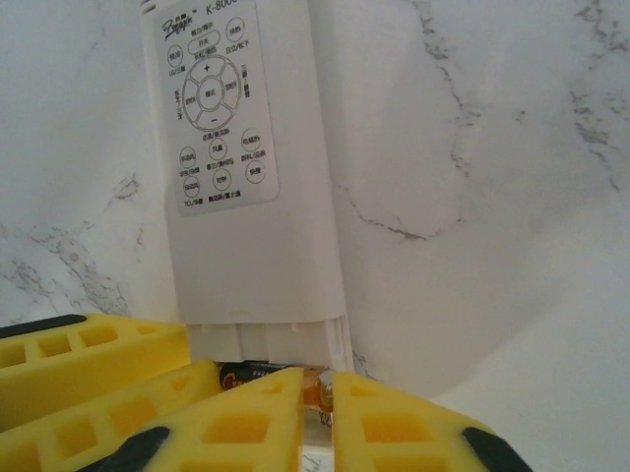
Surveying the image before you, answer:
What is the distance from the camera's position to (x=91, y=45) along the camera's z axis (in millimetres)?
154

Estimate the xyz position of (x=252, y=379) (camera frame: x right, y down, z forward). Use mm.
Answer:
(-18, 40, 111)

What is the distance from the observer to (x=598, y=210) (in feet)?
0.28

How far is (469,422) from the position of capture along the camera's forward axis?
0.213 ft

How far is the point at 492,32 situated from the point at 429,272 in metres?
0.06

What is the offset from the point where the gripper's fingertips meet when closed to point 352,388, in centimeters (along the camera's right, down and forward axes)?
(0.7, -0.6, -1.4)

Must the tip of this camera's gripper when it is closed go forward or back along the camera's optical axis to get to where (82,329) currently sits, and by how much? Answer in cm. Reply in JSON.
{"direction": "forward", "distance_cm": 2.9}

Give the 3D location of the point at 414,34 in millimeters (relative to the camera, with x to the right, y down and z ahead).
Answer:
(26, -53, 100)

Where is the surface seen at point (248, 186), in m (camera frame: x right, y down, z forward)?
(-0.018, -0.014, 0.103)

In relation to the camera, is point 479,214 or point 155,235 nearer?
point 479,214

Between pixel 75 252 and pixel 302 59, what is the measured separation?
0.13m

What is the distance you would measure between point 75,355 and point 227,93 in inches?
3.37

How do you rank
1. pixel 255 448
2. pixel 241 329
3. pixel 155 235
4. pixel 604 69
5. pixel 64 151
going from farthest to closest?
pixel 64 151 → pixel 155 235 → pixel 241 329 → pixel 604 69 → pixel 255 448

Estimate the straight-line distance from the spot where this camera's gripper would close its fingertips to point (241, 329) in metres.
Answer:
0.03

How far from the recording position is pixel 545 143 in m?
0.09

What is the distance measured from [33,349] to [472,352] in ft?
0.40

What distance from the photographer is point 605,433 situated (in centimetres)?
8.7

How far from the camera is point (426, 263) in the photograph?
10.2 cm

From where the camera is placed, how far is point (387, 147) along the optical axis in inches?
4.13

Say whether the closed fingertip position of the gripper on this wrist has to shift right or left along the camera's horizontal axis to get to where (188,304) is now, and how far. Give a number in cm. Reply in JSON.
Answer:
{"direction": "left", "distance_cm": 3.8}

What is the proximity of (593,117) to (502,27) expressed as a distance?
0.03 meters

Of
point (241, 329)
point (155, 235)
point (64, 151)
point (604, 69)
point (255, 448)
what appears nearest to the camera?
point (255, 448)

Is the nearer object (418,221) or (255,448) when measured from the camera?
(255,448)

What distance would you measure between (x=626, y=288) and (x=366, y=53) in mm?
85

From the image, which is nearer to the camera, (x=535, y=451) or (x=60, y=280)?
(x=535, y=451)

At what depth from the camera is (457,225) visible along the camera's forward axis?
0.323 feet

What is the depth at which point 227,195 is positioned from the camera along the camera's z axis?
0.348 ft
